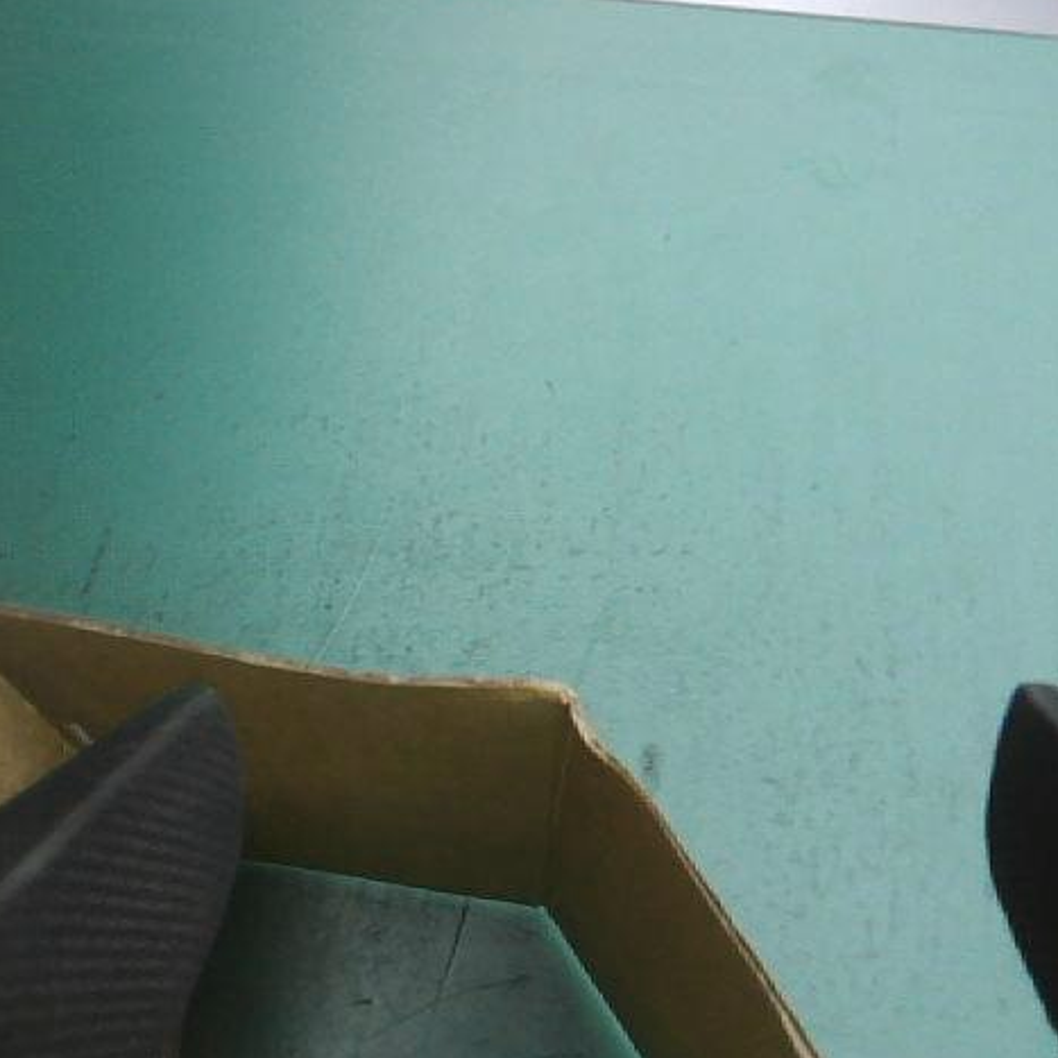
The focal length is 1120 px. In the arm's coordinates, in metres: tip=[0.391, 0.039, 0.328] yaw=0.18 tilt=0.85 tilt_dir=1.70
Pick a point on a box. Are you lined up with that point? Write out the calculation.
Box: at (458, 785)
Spot straight below the gripper: (540, 959)
Gap right in the picture ≈ -0.023 m
Gap up in the picture ≈ 0.032 m
Picture right, in the arm's axes = (cos(yaw), sin(yaw)) = (cos(0.18), sin(0.18)) = (0.984, 0.179)
Picture up, in the arm's axes = (-sin(yaw), cos(yaw)) = (-0.179, 0.984)
Move = gap right × picture right + gap up × picture up = -0.023 × (0.984, 0.179) + 0.032 × (-0.179, 0.984) = (-0.028, 0.027) m
New position = tip + move = (0.391, 0.039) + (-0.028, 0.027) = (0.363, 0.066) m
Length of the move = √((-0.028)² + 0.027²) = 0.039 m
Lined up (within 0.02 m)? 0.039 ≥ 0.02, so no
